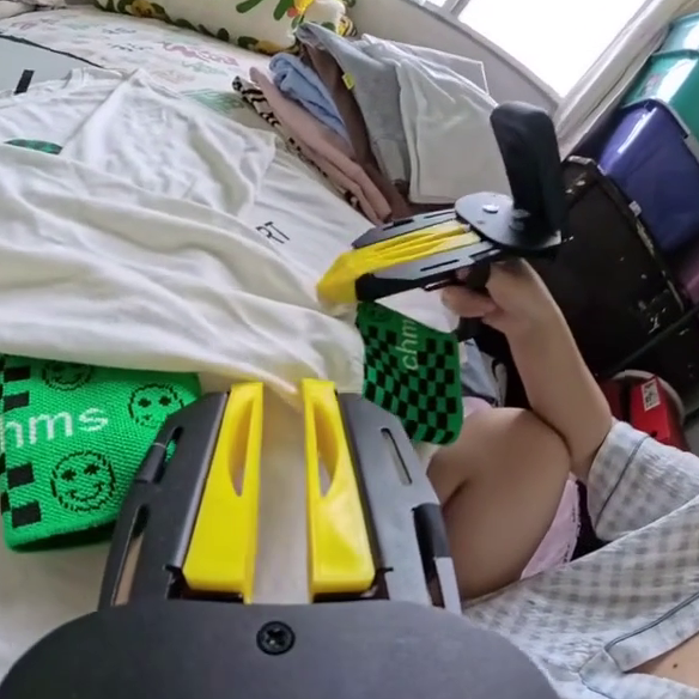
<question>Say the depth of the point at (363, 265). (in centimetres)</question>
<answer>20.0 cm</answer>
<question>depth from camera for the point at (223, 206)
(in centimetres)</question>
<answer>23.2 cm</answer>
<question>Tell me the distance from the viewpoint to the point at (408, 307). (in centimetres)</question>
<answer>31.3 cm</answer>
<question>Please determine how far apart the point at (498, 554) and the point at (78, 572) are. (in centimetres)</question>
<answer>40.8 cm</answer>
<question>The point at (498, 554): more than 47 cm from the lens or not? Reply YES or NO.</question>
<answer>NO</answer>
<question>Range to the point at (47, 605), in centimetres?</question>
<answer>6.4 cm</answer>
